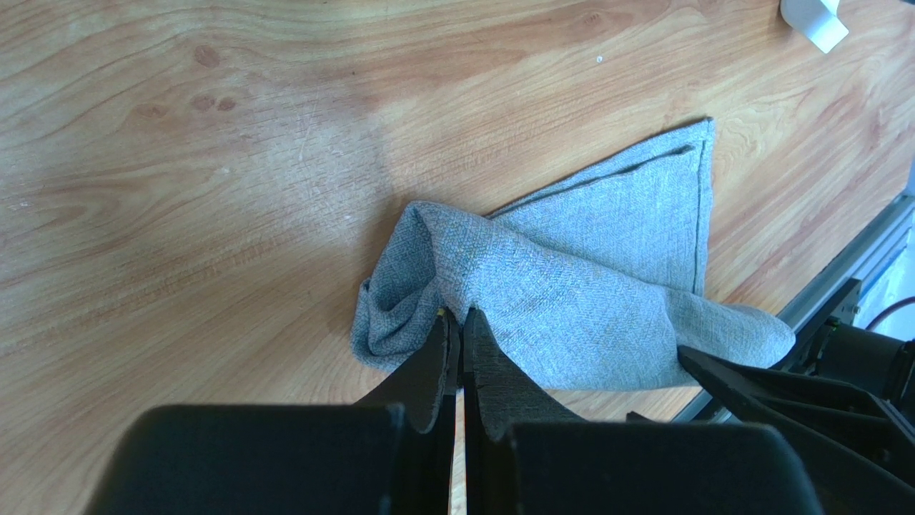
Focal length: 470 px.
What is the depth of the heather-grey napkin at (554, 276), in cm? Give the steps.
Actual span ≈ 8.7 cm
Edge pixels: (531, 193), (586, 390)
Span in pixels = √((586 - 531)² + (390 - 193)²) = 205 px
Depth = focal length × actual span / span in pixels = 470 × 8.7 / 205 = 19.9 cm
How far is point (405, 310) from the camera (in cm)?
15.5
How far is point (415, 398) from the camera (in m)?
0.078
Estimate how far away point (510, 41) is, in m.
0.162
